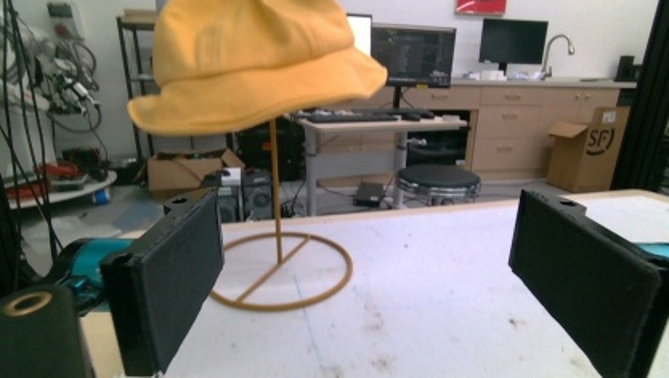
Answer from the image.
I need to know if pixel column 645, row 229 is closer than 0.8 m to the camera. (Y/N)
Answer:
Y
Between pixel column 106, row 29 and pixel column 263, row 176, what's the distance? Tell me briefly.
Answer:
2.09 m or so.
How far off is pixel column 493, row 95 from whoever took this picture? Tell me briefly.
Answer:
About 2.86 m.
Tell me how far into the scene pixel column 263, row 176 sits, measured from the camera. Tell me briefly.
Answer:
Depth: 1.82 m.
